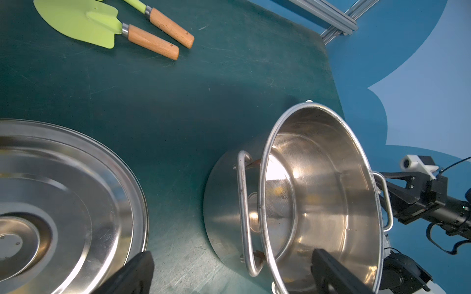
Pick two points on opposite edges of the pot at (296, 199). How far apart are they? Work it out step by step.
True span ≈ 30.2 cm
Opposite edges: (203, 200), (388, 196)
Span in pixels = √((388 − 203)² + (200 − 196)²) = 185 px
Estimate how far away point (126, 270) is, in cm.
7.3
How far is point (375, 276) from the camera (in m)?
0.243
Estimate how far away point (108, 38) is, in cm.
24.9
